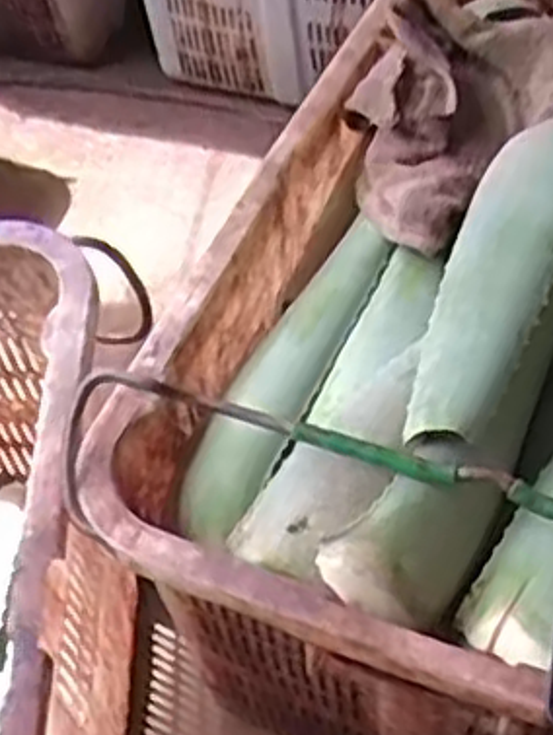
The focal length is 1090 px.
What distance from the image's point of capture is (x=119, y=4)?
152.5cm

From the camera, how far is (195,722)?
3.151ft

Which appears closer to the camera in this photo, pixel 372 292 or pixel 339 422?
pixel 339 422

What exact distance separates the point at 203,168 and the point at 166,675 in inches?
26.61

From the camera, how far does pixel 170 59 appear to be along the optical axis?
59.85 inches

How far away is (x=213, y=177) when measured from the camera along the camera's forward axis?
1387 mm

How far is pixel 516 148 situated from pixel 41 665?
519 millimetres

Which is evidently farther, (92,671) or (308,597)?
(92,671)

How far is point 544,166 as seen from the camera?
825mm

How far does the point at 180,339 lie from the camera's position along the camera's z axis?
74.5 centimetres

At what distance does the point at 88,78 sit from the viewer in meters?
1.576

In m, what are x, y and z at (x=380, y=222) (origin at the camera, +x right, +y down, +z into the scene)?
(0.080, -0.110, 0.835)

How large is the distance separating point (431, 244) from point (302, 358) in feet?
0.424

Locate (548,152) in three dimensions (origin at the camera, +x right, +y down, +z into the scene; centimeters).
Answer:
(21.2, -16.7, 84.8)

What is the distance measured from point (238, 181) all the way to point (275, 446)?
2.231ft

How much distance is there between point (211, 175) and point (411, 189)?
0.629m

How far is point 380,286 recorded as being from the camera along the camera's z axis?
80.1cm

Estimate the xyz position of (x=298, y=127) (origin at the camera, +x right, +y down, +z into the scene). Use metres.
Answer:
(0.018, -0.191, 0.881)

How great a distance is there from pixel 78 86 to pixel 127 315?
2.697ft

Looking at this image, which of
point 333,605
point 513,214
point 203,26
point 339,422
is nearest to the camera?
point 333,605

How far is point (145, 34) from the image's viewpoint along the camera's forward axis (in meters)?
1.535

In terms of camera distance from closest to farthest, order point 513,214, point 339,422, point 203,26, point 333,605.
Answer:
point 333,605
point 339,422
point 513,214
point 203,26

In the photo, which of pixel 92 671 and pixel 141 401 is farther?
pixel 92 671
